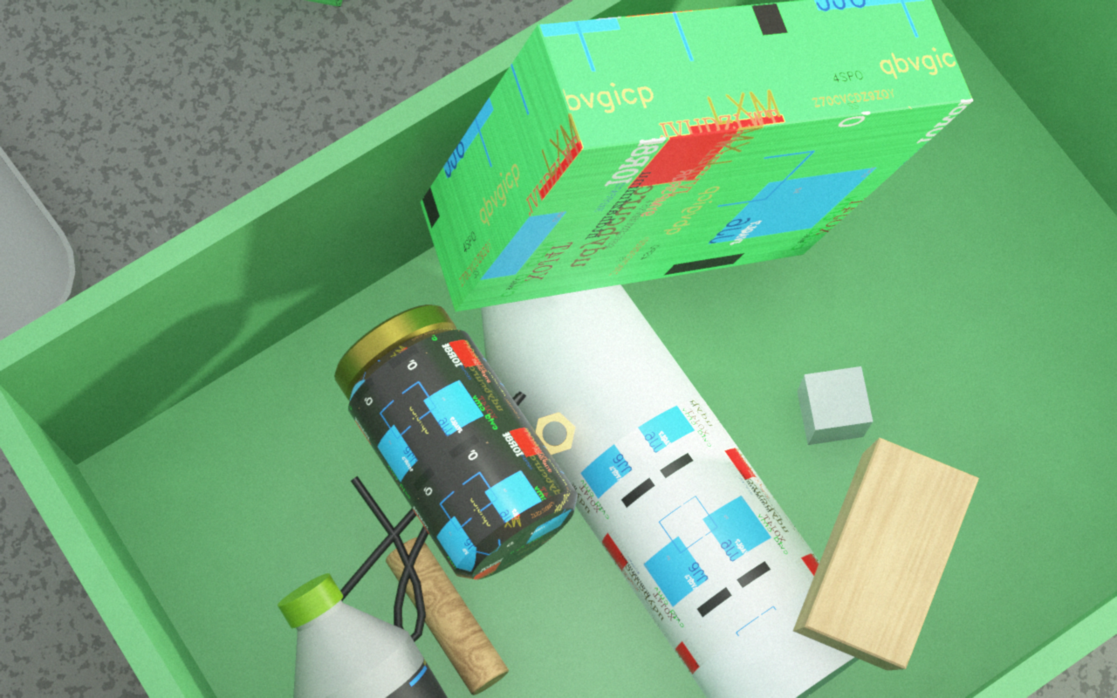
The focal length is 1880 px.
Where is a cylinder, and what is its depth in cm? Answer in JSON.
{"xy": [452, 622], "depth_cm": 99.2}
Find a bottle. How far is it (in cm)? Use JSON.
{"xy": [666, 491], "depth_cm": 94.9}
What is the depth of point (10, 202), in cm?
108.9
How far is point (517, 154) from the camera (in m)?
0.861
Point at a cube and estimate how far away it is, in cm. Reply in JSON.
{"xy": [834, 406], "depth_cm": 102.1}
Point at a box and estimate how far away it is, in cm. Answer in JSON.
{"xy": [685, 142], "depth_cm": 83.5}
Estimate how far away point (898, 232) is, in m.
1.087
